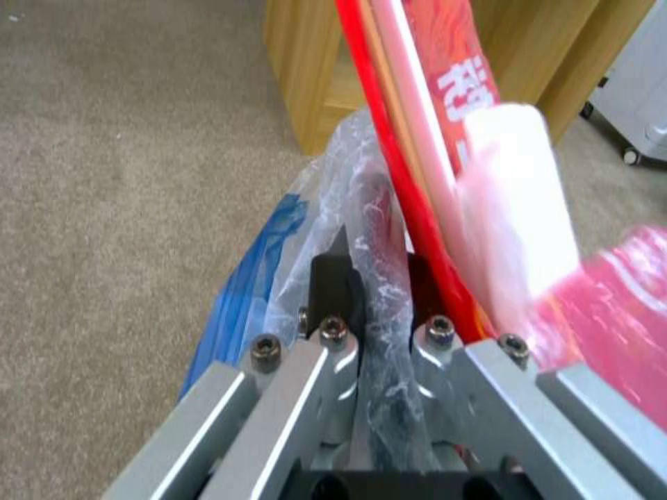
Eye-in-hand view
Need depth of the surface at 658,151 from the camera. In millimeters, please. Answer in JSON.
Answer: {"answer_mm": 1286}
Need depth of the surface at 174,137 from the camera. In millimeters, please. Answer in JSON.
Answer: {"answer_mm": 560}
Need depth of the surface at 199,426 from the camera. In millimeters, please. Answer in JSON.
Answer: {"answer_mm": 68}
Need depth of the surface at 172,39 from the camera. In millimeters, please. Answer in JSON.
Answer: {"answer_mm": 716}
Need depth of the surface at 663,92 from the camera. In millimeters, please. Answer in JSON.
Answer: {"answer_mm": 1228}
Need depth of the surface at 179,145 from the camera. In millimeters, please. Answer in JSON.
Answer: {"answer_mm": 555}
